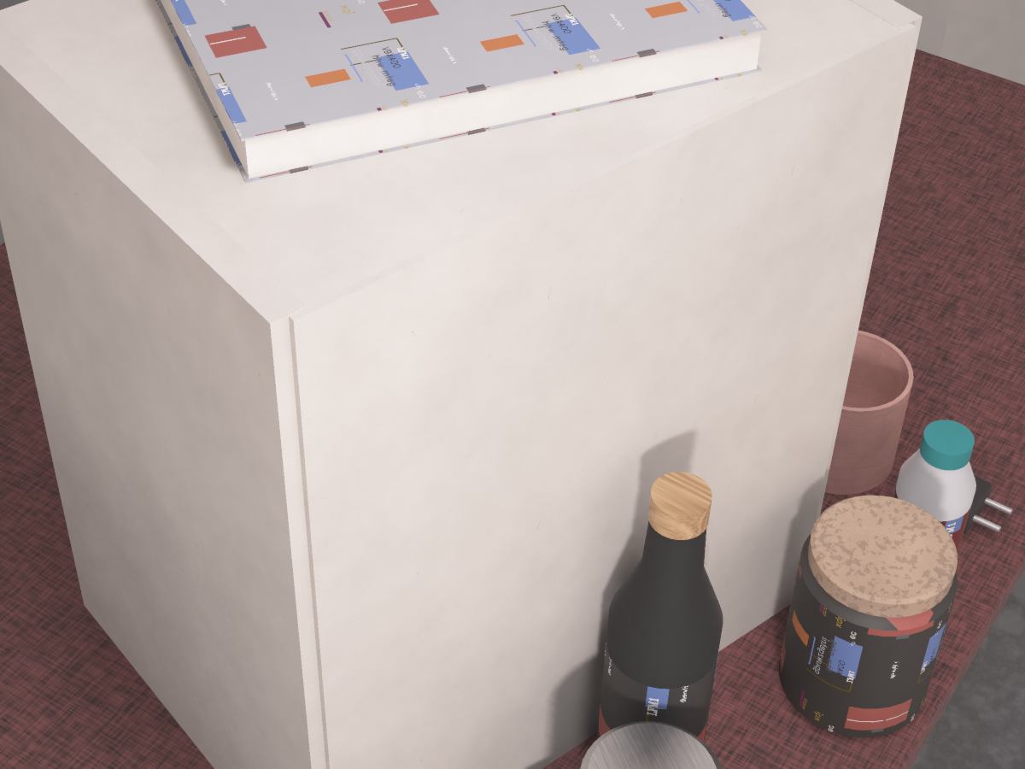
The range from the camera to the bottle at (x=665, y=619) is 908 millimetres.
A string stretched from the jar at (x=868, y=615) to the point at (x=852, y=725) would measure 93 millimetres.
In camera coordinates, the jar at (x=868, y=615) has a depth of 981 millimetres.
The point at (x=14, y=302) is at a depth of 1322 millimetres.
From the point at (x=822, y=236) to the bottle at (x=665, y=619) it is 209 millimetres.
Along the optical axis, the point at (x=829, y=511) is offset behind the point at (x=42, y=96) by 230 millimetres.
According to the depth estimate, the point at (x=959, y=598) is 1134 millimetres from the camera.
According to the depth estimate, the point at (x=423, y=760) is 938 millimetres from the camera.
